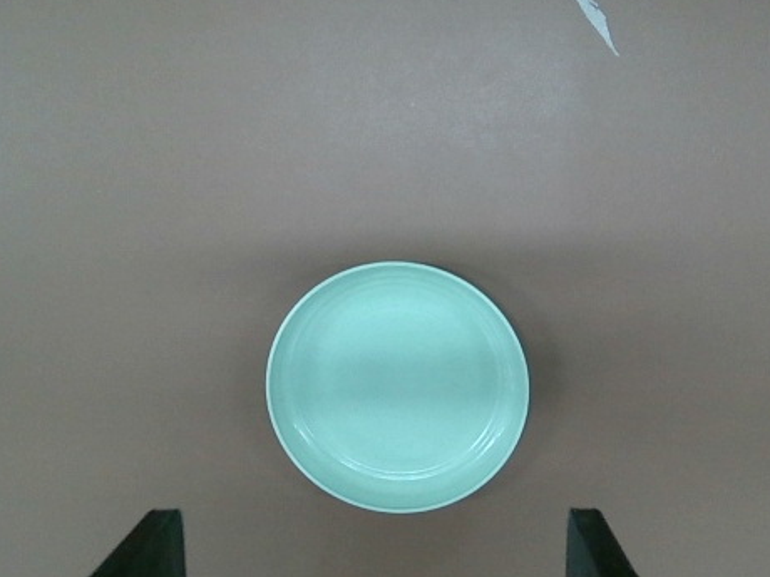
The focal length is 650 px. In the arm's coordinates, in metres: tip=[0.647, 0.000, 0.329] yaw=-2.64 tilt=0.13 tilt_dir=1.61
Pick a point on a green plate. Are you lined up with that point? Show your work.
Green plate: at (399, 387)
Going straight down, the gripper lands at: (430, 273)
Offset right in the image ≈ -0.026 m
Offset up in the image ≈ -0.093 m
Image right, in the arm's axes = (cos(yaw), sin(yaw)) = (cos(-2.64), sin(-2.64)) = (-0.877, -0.481)
Image up, in the arm's axes = (-sin(yaw), cos(yaw)) = (0.481, -0.877)
Move = offset right * image right + offset up * image up = -0.026 * (-0.877, -0.481) + (-0.093) * (0.481, -0.877) = (-0.022, 0.094) m
Goal = tip + move = (0.647, 0.000) + (-0.022, 0.094) = (0.625, 0.094) m
Length of the move = sqrt((-0.022)^2 + 0.094^2) = 0.097 m
Lined up (within 0.02 m)? 0.097 >= 0.02, so no
